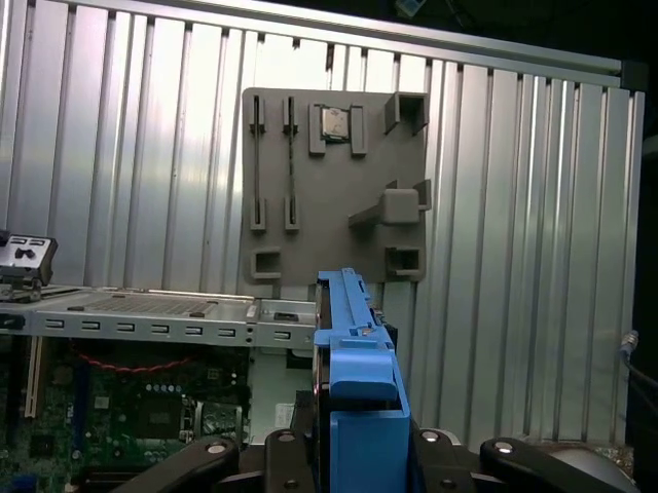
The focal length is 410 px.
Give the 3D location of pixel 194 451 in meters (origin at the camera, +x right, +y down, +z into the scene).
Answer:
(-0.034, 0.050, 0.101)

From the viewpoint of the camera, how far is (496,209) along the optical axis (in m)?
0.495

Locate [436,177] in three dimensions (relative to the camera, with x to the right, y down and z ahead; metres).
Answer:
(0.128, -0.089, 0.485)

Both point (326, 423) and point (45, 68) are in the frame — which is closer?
point (326, 423)

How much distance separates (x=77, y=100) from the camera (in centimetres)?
42.8

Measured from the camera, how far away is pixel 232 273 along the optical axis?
1.471 ft

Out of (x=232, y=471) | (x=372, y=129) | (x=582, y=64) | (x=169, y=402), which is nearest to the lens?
(x=232, y=471)

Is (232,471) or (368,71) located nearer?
(232,471)

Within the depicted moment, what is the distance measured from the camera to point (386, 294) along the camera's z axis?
1.551 feet

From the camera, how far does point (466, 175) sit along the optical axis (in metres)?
0.490

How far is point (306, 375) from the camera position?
299mm

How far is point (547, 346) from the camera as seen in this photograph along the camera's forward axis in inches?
19.69

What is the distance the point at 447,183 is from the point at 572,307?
223 millimetres

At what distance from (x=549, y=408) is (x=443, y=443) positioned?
0.484 metres

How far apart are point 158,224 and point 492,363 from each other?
42.0cm

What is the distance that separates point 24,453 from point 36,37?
42.7 cm

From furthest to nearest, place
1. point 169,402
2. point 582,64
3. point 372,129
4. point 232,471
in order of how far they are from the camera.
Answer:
1. point 582,64
2. point 372,129
3. point 169,402
4. point 232,471

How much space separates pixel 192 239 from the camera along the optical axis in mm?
443

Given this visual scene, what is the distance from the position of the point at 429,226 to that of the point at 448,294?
0.276 ft

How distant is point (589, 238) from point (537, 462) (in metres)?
0.502

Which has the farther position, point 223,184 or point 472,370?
point 472,370

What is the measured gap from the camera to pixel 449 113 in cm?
48.8

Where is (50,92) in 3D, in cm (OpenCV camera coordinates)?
(-29.4, -16.8, 42.4)
